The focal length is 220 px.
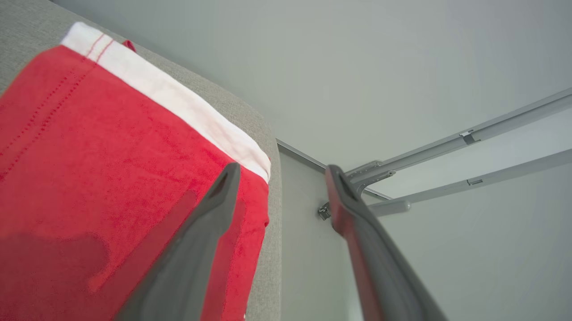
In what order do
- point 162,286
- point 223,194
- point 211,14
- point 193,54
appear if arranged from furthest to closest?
point 193,54, point 211,14, point 223,194, point 162,286

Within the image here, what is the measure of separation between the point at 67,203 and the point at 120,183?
0.03m

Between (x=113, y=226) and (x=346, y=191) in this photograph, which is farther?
(x=113, y=226)

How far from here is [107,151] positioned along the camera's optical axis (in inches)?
5.56

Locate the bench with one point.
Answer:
(17,31)

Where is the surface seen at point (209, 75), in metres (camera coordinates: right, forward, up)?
(-0.184, 0.533, 0.201)

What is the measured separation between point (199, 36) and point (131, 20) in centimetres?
13.5

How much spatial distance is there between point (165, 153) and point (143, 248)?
68mm

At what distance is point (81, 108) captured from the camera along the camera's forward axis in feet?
0.45

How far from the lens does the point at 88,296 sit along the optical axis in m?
0.11

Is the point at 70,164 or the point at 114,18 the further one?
the point at 114,18

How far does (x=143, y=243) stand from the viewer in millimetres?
136

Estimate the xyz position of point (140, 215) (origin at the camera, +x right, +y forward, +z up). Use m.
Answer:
(-0.095, 0.142, -0.038)

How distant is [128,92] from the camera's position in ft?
0.54

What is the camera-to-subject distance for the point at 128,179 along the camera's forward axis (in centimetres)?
14.5

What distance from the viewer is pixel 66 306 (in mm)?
106

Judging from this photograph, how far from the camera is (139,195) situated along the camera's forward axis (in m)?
0.15

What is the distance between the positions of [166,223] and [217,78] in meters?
0.47
